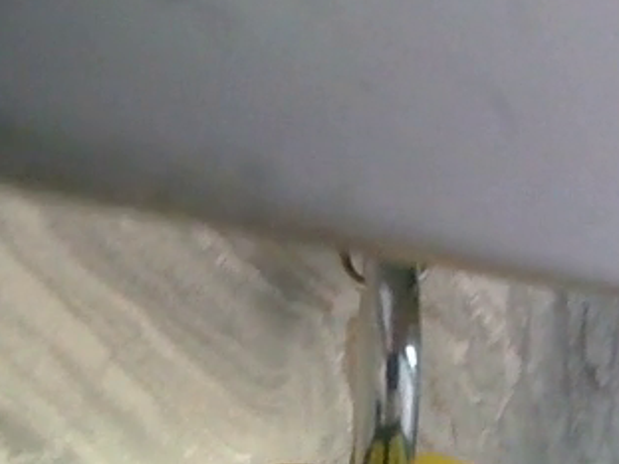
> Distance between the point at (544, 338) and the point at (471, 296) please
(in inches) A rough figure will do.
2 in.
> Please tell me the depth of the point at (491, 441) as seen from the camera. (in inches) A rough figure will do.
8 in.
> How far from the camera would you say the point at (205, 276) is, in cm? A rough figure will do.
12 cm.
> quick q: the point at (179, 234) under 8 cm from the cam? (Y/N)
N.
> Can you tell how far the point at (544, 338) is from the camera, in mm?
206 mm.
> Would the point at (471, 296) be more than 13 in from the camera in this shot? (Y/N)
N.
